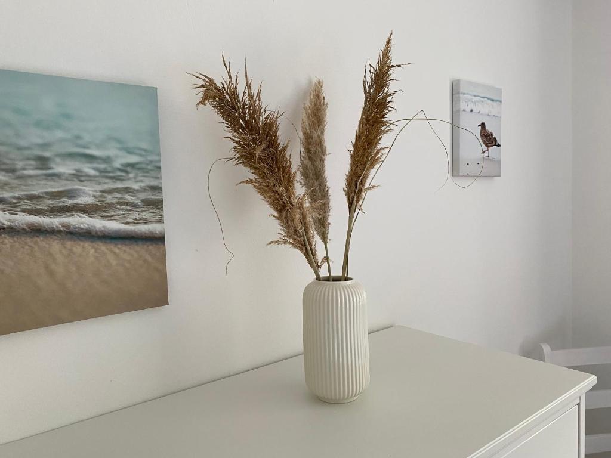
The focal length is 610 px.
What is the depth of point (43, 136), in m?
0.943
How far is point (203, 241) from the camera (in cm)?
113.2
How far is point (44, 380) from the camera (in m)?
0.976
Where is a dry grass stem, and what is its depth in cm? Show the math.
Pixel: (369, 136)
Edges: (341, 277), (391, 33)
Apparent size = √((391 - 341)² + (277 - 33)²) = 249 px
Actual size ≈ 41.9 cm
Distance from the camera = focal length · actual size / apparent size = 610 · 41.9 / 249 = 102.6 cm
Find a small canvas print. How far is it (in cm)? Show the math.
Pixel: (481, 124)
Edges: (474, 83), (478, 175)
Apparent size = √((478 - 474)² + (175 - 83)²) = 92 px
Actual size ≈ 24.3 cm
Distance from the camera = focal length · actual size / apparent size = 610 · 24.3 / 92 = 161.1 cm
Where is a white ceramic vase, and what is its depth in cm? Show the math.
Pixel: (336, 339)
Edges: (333, 275), (338, 402)
Apparent size = √((338 - 333)² + (402 - 275)²) = 127 px
Actual size ≈ 21.4 cm
Distance from the camera = focal length · actual size / apparent size = 610 · 21.4 / 127 = 102.8 cm
